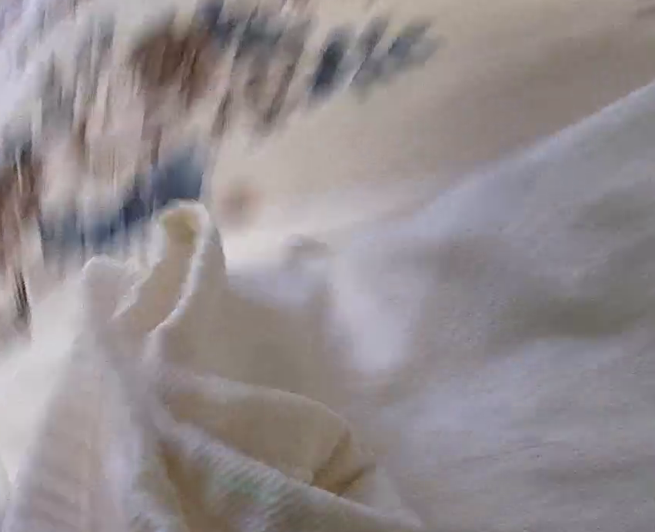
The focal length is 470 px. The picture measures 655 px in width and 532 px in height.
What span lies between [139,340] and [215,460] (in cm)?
4.3

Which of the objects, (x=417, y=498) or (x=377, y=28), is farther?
(x=377, y=28)

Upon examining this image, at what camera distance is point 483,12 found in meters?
0.179

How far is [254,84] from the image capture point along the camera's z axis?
22.0 cm

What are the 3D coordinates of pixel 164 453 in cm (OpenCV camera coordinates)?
(-3.0, 3.5, 8.0)

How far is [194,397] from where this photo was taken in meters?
0.091

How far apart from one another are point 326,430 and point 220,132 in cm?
16.5

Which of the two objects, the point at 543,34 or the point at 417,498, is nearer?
the point at 417,498

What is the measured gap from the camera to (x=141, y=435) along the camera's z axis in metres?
0.082

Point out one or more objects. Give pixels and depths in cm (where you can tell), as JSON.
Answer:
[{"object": "blanket", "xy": [99, 84]}, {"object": "pants", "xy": [176, 507], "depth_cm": 7.2}]

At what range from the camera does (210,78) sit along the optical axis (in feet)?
0.784

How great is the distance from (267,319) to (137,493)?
0.209 feet

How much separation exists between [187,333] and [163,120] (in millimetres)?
172

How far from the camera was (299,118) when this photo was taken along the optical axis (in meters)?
0.197

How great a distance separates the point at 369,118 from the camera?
0.589ft

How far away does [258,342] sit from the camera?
0.406ft

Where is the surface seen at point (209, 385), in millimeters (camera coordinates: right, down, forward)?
(-24, 25, 94)
